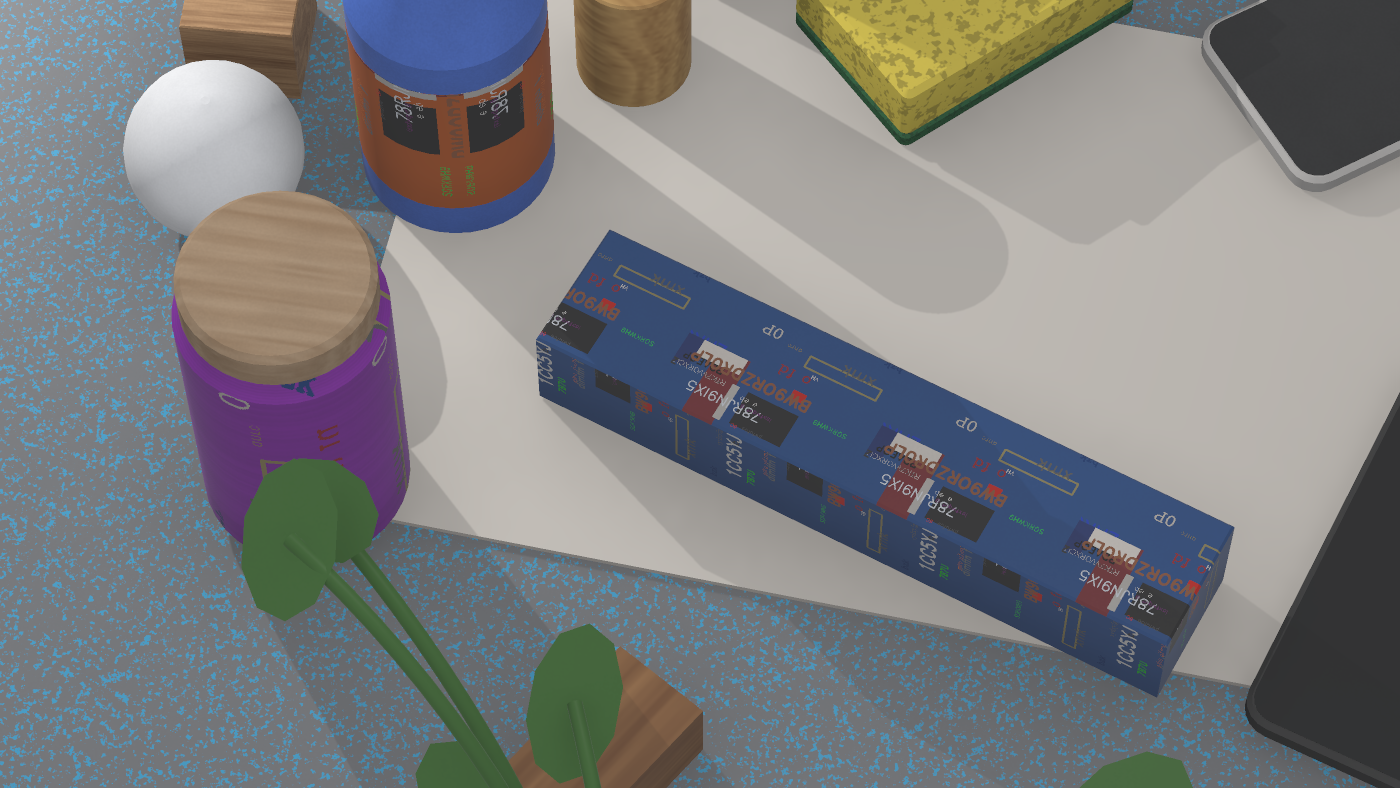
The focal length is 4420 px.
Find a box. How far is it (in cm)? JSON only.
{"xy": [884, 461], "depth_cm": 132.4}
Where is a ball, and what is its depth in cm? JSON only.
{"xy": [210, 141], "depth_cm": 136.3}
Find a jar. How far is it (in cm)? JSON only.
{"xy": [288, 350], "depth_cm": 124.3}
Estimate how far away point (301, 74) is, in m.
1.43
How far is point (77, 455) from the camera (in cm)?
136.9
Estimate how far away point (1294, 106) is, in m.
1.42
